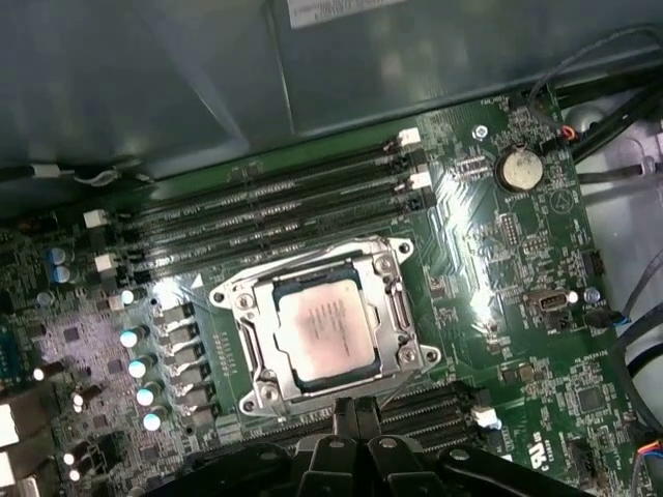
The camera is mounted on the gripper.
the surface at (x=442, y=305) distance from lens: 20.8 centimeters
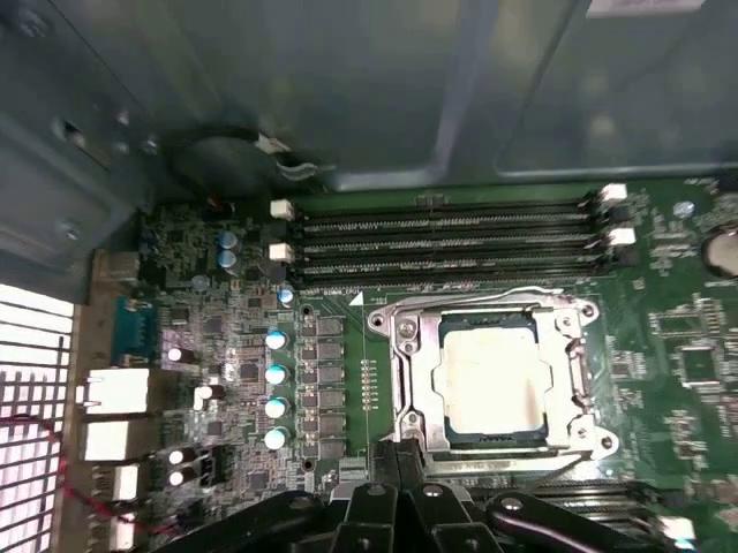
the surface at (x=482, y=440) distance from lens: 19.2 centimeters
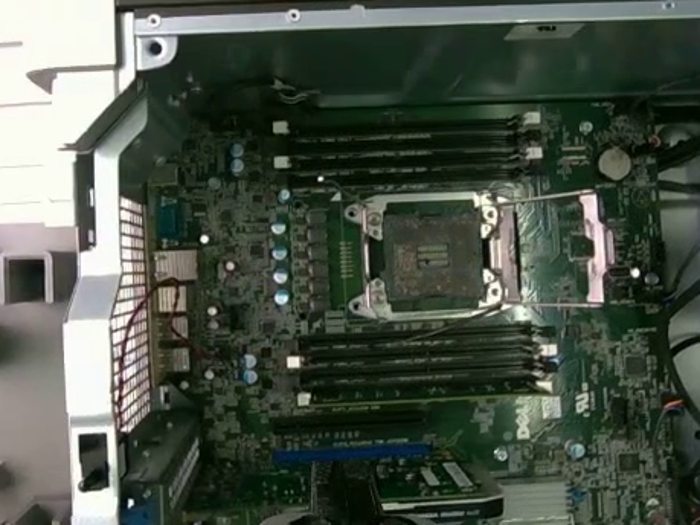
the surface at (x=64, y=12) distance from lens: 20.4 centimeters
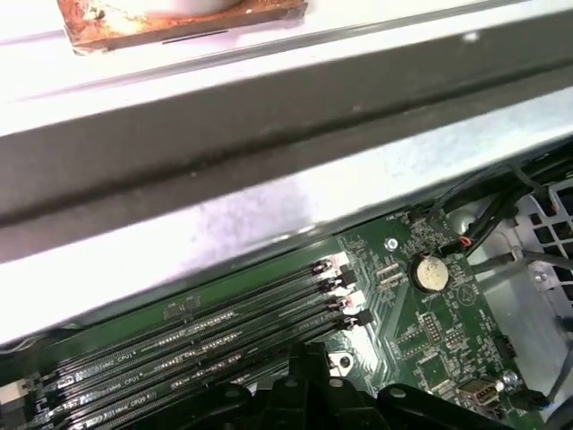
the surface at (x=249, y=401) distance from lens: 8.6 centimeters
